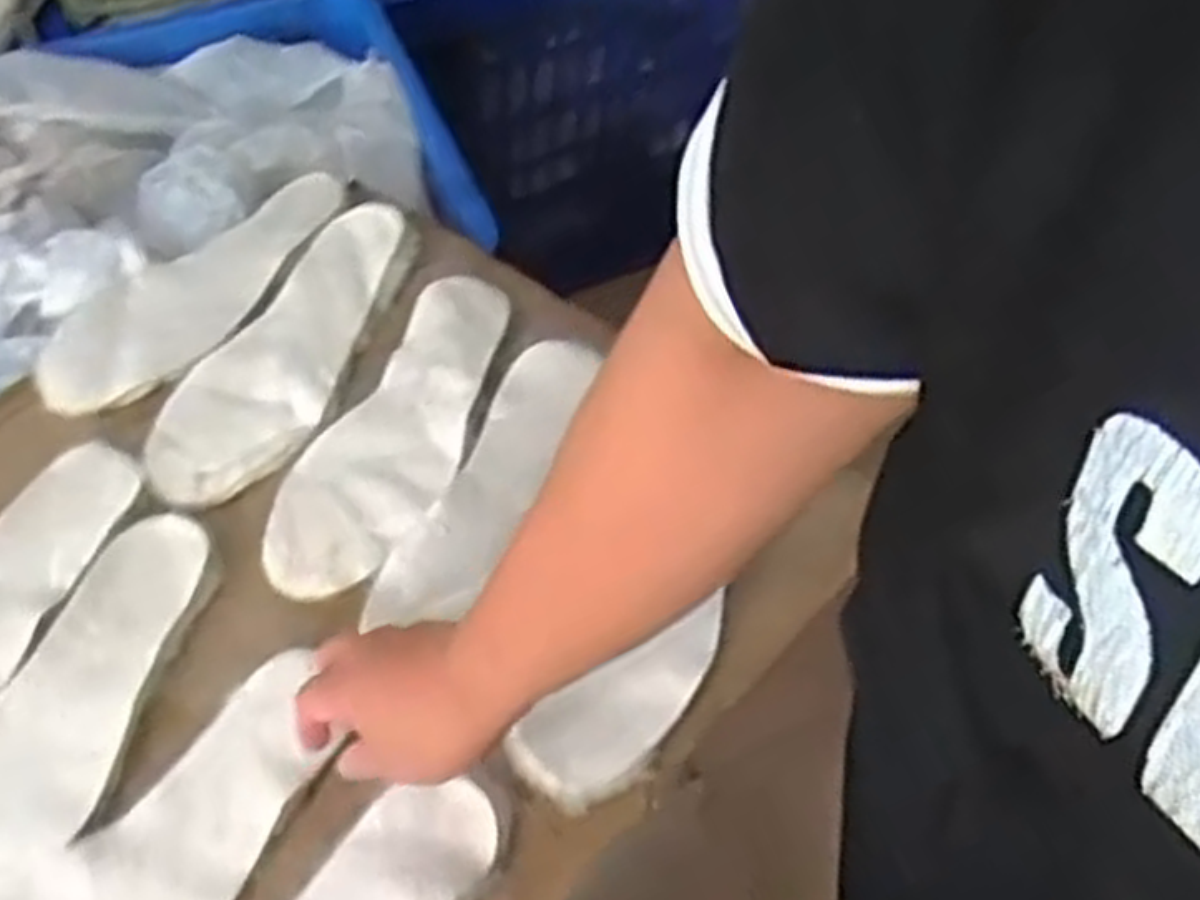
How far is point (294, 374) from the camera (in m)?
0.840
